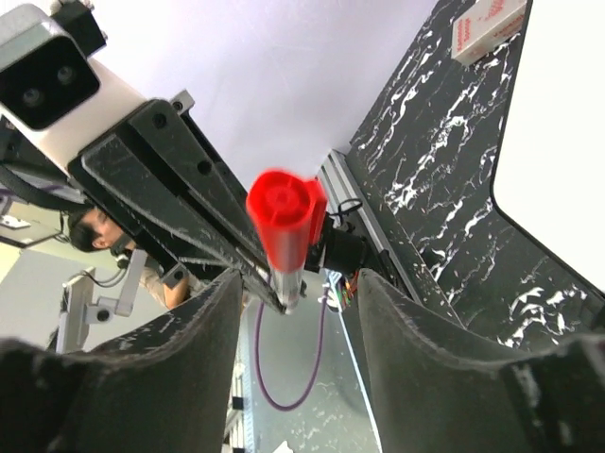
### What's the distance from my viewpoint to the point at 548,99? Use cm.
roughly 27.4 cm

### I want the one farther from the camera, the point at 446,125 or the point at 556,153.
the point at 446,125

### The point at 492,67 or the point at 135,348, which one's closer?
the point at 135,348

